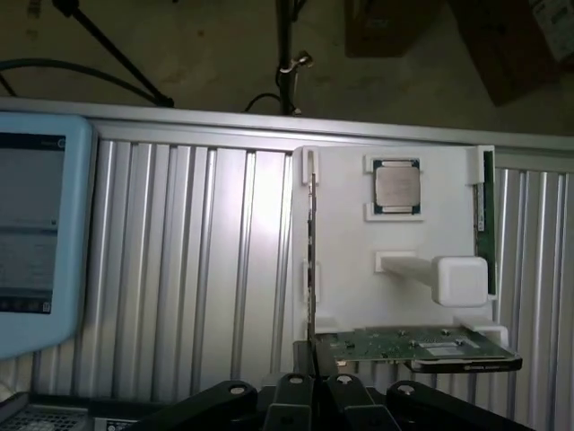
depth to the square silver processor chip seen at 397,177	337 mm
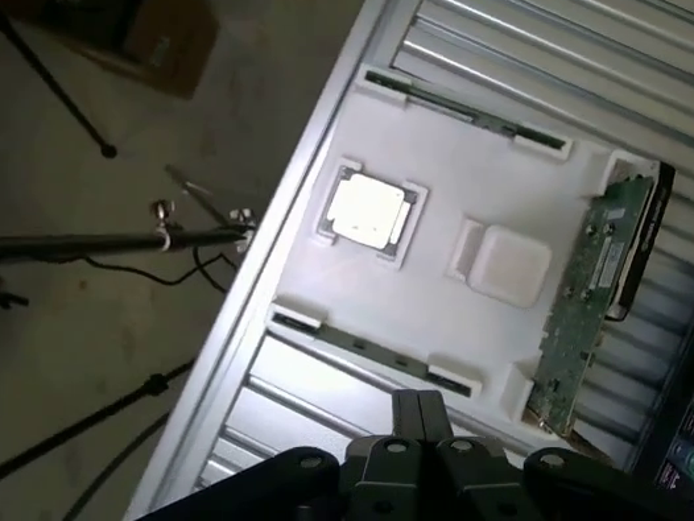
depth to the square silver processor chip seen at 370,210	341 mm
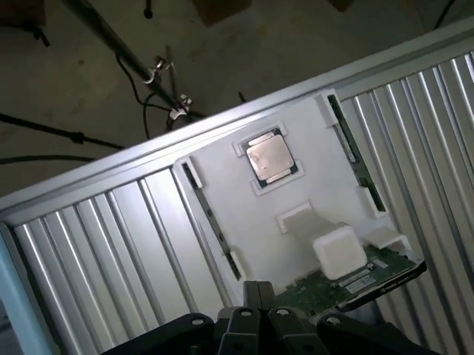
depth to the square silver processor chip seen at 269,154	310 mm
